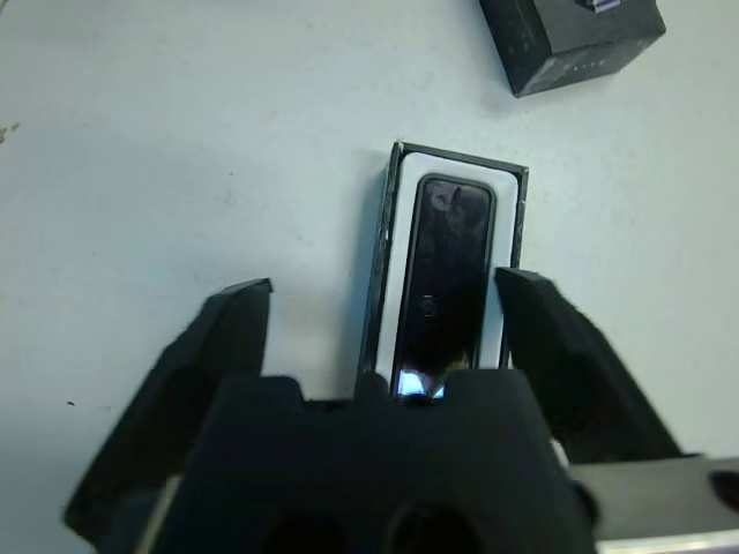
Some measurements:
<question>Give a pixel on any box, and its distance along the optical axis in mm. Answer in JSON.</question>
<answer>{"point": [509, 261], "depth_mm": 118}</answer>
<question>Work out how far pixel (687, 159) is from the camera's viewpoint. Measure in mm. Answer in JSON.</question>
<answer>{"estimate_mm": 154}</answer>
